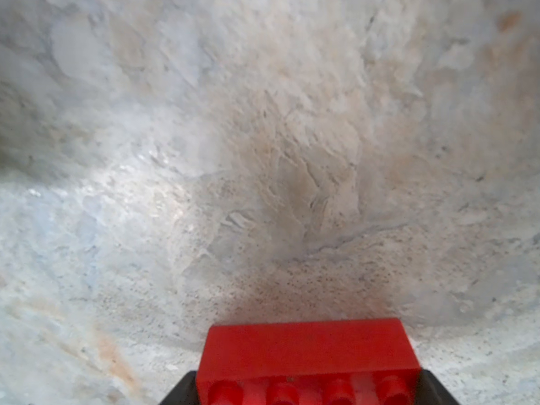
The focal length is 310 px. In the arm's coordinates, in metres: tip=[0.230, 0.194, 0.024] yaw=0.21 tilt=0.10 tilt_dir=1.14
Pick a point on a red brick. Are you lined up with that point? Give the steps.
Red brick: pixel (306, 373)
Where the gripper would land: (306, 383)
Gap right in the picture ≈ 0.000 m
Gap up in the picture ≈ 0.010 m
Picture right, in the arm's axes = (cos(yaw), sin(yaw)) = (cos(0.21), sin(0.21)) = (0.978, 0.208)
Picture up, in the arm's axes = (-sin(yaw), cos(yaw)) = (-0.208, 0.978)
Move = gap right · picture right + gap up · picture up = 0.000 · (0.978, 0.208) + 0.010 · (-0.208, 0.978) = (-0.002, 0.010) m
Target = tip + move = (0.230, 0.194) + (-0.002, 0.010) = (0.228, 0.204) m
Length of the move = √((-0.002)² + 0.010²) = 0.010 m
Lined up (within 0.02 m)? 0.010 < 0.02, so yes
